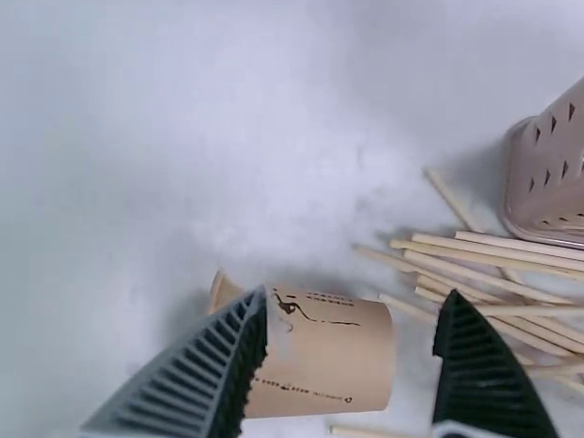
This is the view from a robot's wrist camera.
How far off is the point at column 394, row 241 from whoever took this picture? approx. 25.0 cm
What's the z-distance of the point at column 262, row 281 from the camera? approx. 25.6 cm
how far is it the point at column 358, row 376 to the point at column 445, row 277 approx. 8.7 cm
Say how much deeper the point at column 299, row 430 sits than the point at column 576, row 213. approx. 5.5 cm
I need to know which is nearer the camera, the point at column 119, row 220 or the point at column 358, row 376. the point at column 358, row 376
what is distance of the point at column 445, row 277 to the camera approx. 24.4 cm
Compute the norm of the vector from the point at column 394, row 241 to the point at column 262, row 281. approx. 8.0 cm
